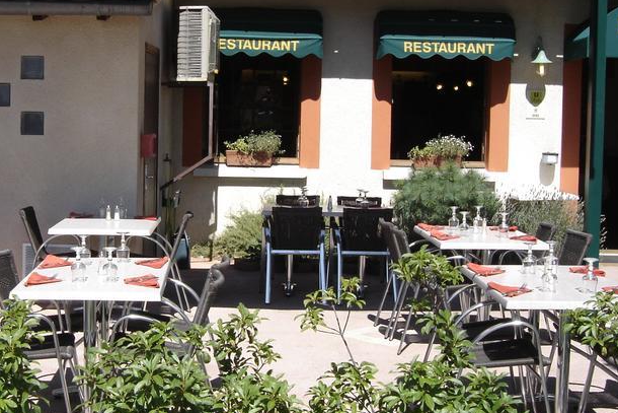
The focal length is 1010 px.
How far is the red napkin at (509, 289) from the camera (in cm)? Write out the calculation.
Endpoints: (487, 284), (531, 291)
Physical size: about 26.6 cm
Size in pixels = sqrt((531 - 487)^2 + (291 - 284)^2) = 45 px
Distance = focal length * physical size / size in pixels = 1010 * 26.6 / 45 = 597.0 cm
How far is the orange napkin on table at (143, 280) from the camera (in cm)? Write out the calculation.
Endpoints: (124, 279), (158, 282)
Physical size: about 21.0 cm
Size in pixels = sqrt((158 - 124)^2 + (282 - 279)^2) = 34 px
Distance = focal length * physical size / size in pixels = 1010 * 21.0 / 34 = 623.8 cm
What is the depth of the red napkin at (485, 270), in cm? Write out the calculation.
Endpoints: (465, 267), (503, 272)
Physical size: about 26.0 cm
Size in pixels = sqrt((503 - 465)^2 + (272 - 267)^2) = 38 px
Distance = focal length * physical size / size in pixels = 1010 * 26.0 / 38 = 691.1 cm
